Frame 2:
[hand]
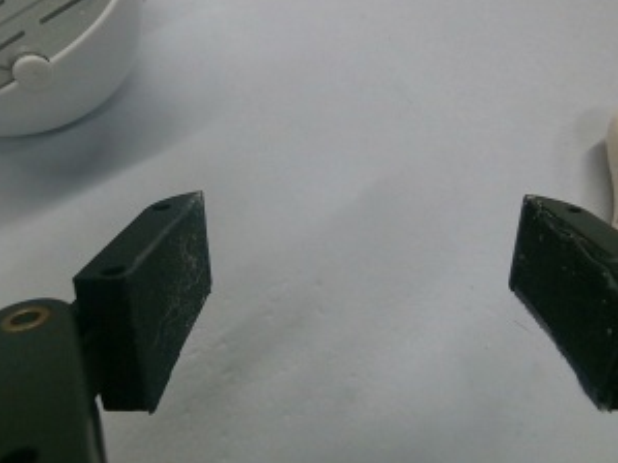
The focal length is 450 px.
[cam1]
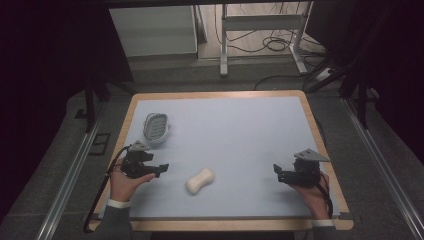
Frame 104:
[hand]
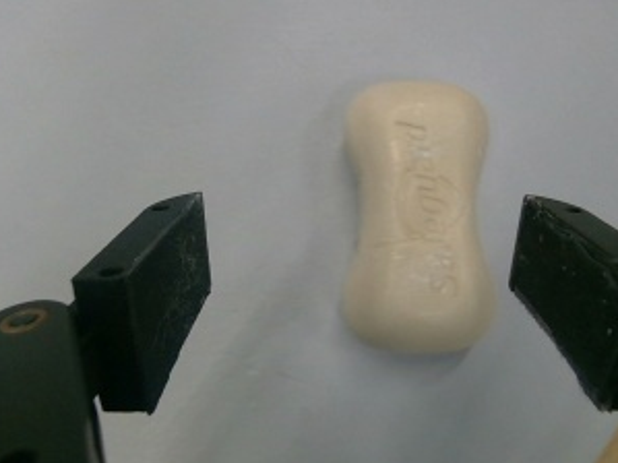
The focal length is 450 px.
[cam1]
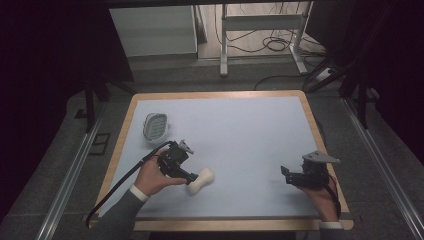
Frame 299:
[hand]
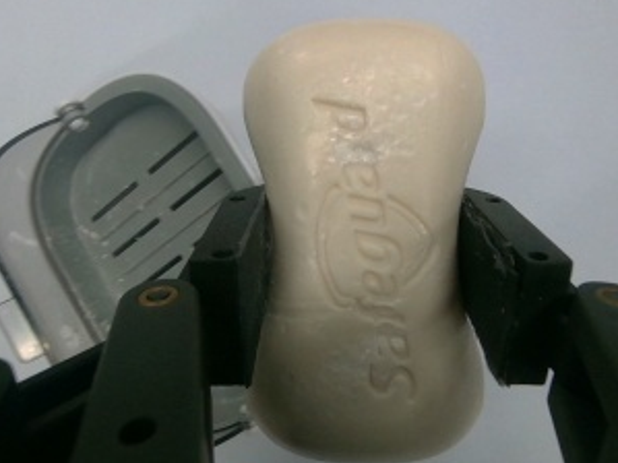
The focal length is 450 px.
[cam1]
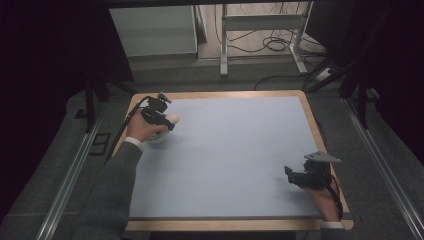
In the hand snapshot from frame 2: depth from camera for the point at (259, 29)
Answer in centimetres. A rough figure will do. 20cm
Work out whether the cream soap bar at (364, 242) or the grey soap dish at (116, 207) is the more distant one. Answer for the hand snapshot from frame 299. The grey soap dish
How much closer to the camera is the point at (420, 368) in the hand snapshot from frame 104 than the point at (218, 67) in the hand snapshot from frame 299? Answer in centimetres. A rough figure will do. 4cm
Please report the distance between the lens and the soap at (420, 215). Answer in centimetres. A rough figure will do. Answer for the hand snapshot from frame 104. 14cm
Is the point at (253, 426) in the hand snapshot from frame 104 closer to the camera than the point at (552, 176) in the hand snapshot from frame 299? Yes
